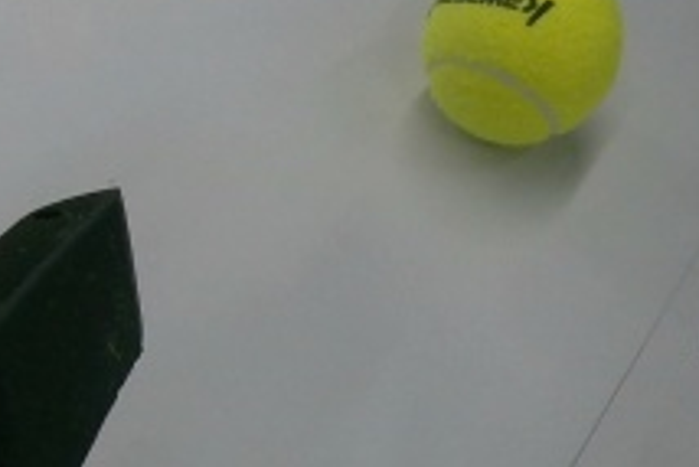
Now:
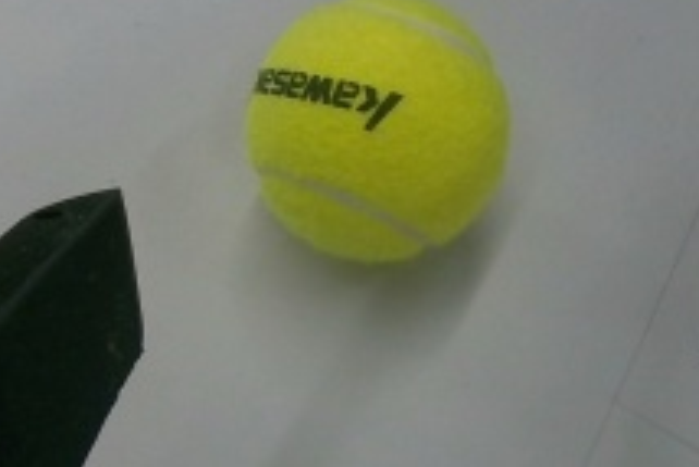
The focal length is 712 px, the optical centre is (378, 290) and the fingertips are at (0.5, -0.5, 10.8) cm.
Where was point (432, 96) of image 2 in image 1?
[575, 5]
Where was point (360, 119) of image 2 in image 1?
[523, 17]
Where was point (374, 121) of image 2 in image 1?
[533, 19]
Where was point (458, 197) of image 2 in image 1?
[586, 86]
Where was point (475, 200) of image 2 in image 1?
[595, 94]
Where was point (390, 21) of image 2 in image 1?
out of view
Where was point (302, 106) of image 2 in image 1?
[479, 8]
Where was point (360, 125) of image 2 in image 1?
[523, 22]
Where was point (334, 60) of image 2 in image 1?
out of view
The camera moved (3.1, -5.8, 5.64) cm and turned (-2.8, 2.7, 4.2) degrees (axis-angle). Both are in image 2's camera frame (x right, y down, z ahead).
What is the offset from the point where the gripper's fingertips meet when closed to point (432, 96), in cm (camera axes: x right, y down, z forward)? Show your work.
Match in image 1: (575, 5)
Lens distortion: small
Without the rotation = (575, 5) rotated by (2.8, -2.7, -4.2) degrees = (520, -45)
Shift in y = -45 - 96 = -141 px
Pixels from centre = -45 - 290 = -335 px
Depth = (focal length · move down - pixels from centre · move ahead) / shift = (712 · (-5.8) - (-335) · 5.64) / (-141) = (-4129.6 - (-1889.4)) / (-141) = -2240.2 / (-141) = 15.9 cm
Right of the camera = (x - centre x) · depth / focal length = (432 - 378) · 15.9 / 712 = 1.2 cm
Down from the camera = (y - centre y) · depth / focal length = (96 - 290) · 15.9 / 712 = -4.3 cm
From the fingertips = (right, down, depth) - fingertips = (1.2, -4.3, 15.9) - (0.5, -0.5, 10.8) = (0.7, -3.8, 5.1) cm
Is that point where the fingertips would close? no
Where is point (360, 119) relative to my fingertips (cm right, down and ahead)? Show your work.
Match in image 1: (523, 17)
Lens distortion: small
Without the rotation = (523, 17) rotated by (2.8, -2.7, -4.2) degrees = (469, -30)
Shift in y = -30 - 119 = -149 px
Pixels from centre = -30 - 290 = -320 px
Depth = (focal length · move down - pixels from centre · move ahead) / shift = (712 · (-5.8) - (-320) · 5.64) / (-149) = (-4129.6 - (-1804.8)) / (-149) = -2324.8 / (-149) = 15.6 cm
Right of the camera = (x - centre x) · depth / focal length = (360 - 378) · 15.6 / 712 = -0.4 cm
Down from the camera = (y - centre y) · depth / focal length = (119 - 290) · 15.6 / 712 = -3.7 cm
From the fingertips = (right, down, depth) - fingertips = (-0.4, -3.7, 15.6) - (0.5, -0.5, 10.8) = (-0.9, -3.2, 4.8) cm
Is that point where the fingertips would close? no
